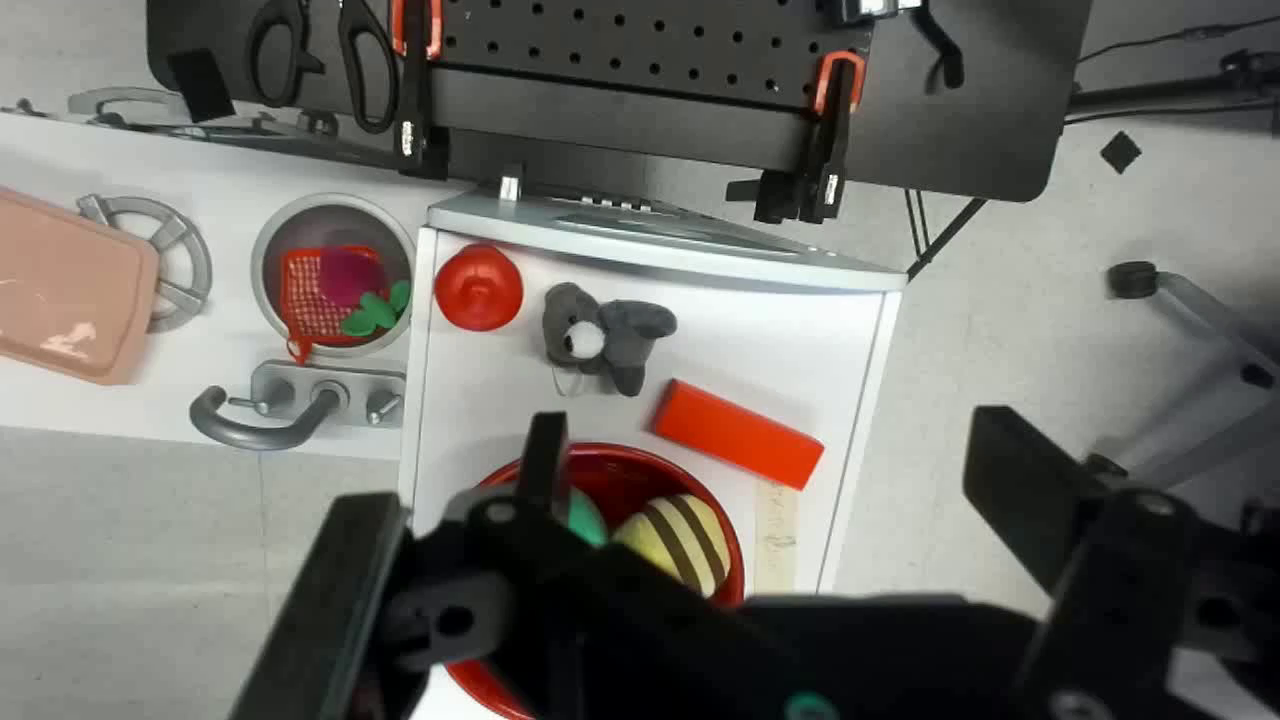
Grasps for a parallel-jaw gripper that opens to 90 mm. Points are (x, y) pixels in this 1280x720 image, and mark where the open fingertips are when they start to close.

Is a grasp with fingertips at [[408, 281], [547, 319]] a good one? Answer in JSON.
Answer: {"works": true}

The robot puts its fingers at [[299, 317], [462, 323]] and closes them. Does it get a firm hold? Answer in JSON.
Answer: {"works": false, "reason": "finger_hits_object"}

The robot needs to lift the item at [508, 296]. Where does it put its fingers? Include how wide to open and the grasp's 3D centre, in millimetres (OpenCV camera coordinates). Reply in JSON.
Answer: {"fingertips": [[427, 248], [537, 318]], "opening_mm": 61, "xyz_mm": [-75, -36, 355]}

